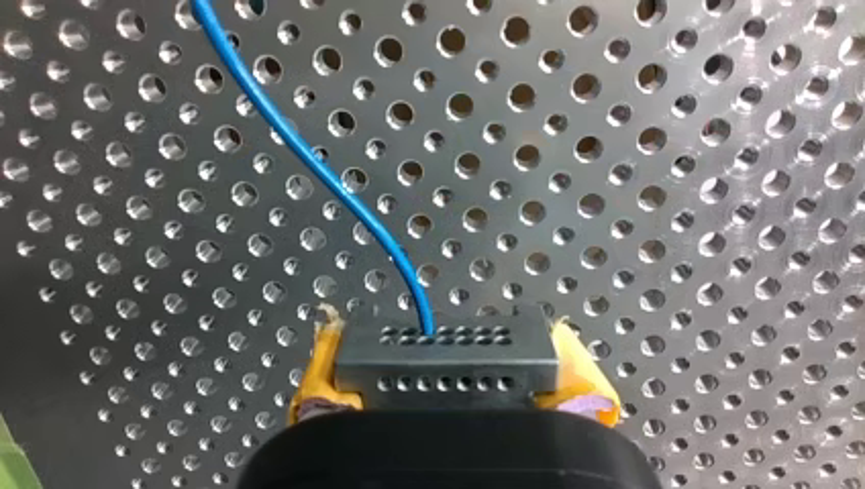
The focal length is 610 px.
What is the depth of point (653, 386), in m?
0.248
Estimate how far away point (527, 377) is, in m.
0.115
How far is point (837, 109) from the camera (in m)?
0.198
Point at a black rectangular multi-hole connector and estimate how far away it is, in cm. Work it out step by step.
Position in the image: (478, 365)
Opposite edges: (337, 361), (553, 355)
Span in the image = sqrt((553 - 337)^2 + (361 - 355)^2) = 216 px
Actual span: about 4.1 cm
Depth = focal length * actual span / span in the image = 610 * 4.1 / 216 = 11.6 cm
